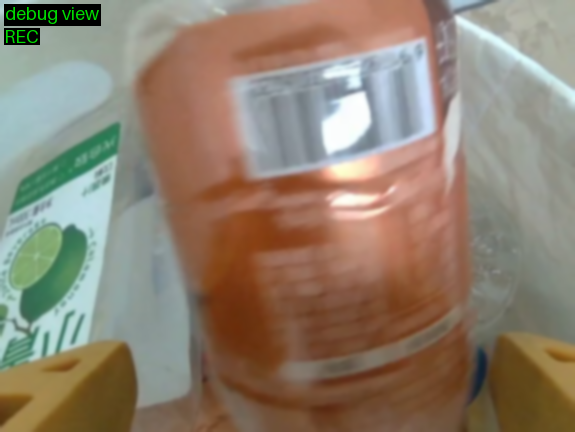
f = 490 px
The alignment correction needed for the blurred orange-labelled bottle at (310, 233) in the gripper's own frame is 0.000 m to the right and 0.030 m up.
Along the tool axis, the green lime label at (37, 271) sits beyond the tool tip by 0.051 m.
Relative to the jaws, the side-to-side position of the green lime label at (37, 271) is 0.083 m to the left.
